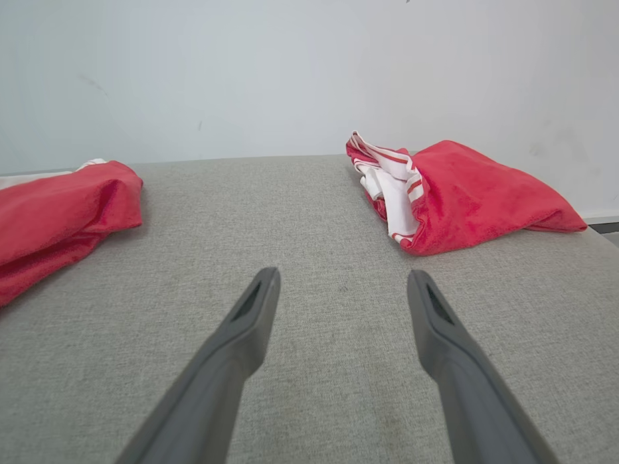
1. What's the depth to pixel (297,49)? Use mm.
553 mm
2. What's the depth to pixel (444,382)? Use mm.
73 mm
3. Looking at this photo, what's the depth of pixel (402,42)? Use mm.
553 mm
4. Give the depth of pixel (232,83) relative to the camera. Use mm.
578 mm
5. I'd like the distance from the camera to pixel (236,175). Use mm.
373 mm
6. How far into the scene is pixel (265,301), counting from the camera? Use mm.
95 mm
7. Say the depth of pixel (180,399). Use mm.
69 mm
8. Between pixel (265,301) and pixel (180,399), how far is it? Use mm.
32 mm
